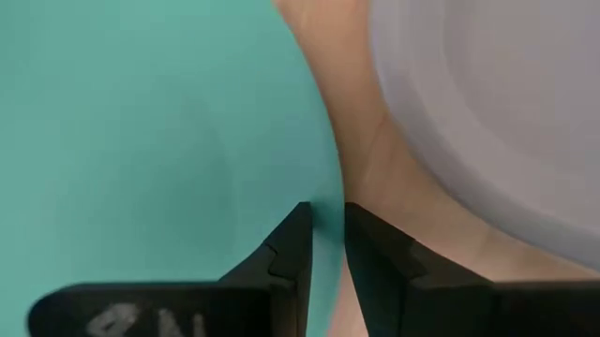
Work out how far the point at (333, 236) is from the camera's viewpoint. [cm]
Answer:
Around 10.9 cm.
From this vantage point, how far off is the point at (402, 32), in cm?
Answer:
About 8.1 cm from the camera.
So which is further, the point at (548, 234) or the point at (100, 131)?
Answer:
The more distant is the point at (100, 131).
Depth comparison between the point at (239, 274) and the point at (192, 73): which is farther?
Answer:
It would be the point at (192, 73).
